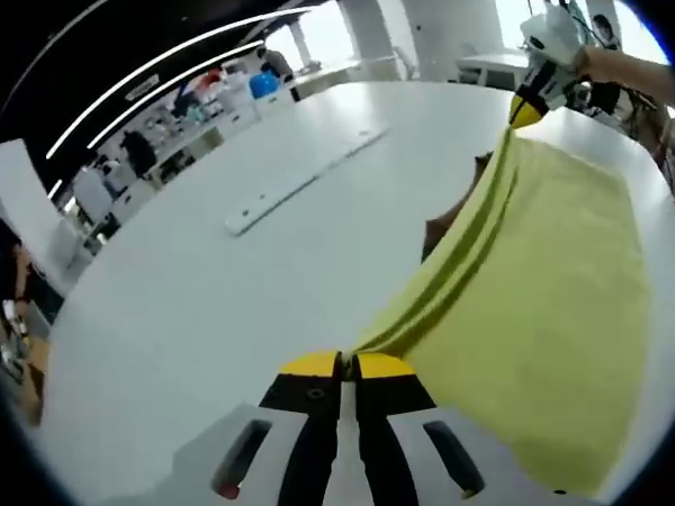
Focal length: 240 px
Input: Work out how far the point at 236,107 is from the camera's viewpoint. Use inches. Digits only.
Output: 70.7
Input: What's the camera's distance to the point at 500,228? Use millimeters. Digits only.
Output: 146
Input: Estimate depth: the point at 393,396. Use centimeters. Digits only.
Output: 7.1
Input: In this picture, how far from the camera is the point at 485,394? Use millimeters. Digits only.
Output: 87
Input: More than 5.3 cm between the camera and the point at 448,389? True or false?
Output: True.
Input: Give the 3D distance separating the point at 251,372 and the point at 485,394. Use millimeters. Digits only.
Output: 147
